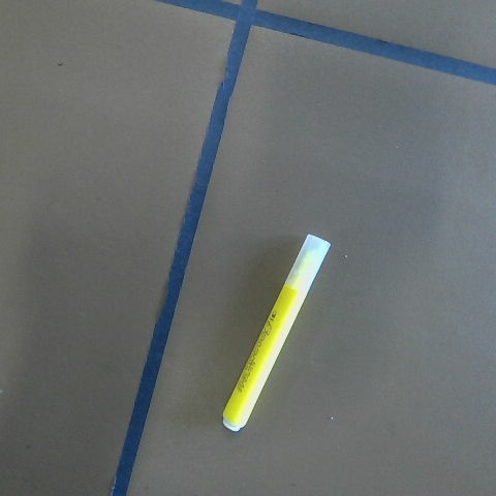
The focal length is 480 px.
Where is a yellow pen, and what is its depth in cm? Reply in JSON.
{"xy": [314, 248], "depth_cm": 30.1}
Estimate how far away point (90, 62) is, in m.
0.31
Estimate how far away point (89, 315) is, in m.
0.32
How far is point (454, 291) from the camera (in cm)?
30.7
